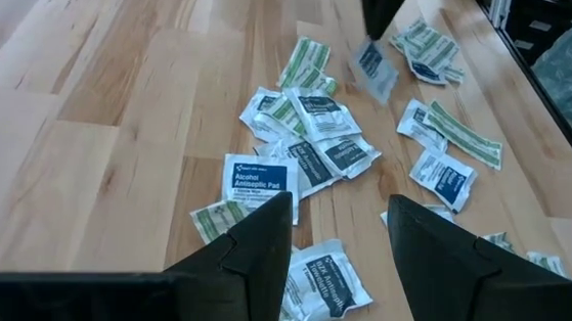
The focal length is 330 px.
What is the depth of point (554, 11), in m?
0.606
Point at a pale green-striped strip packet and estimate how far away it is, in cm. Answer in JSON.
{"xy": [482, 148], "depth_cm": 32.2}
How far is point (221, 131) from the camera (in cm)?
24.8
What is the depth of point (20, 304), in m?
0.034
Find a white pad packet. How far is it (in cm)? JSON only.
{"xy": [257, 177], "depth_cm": 23.0}
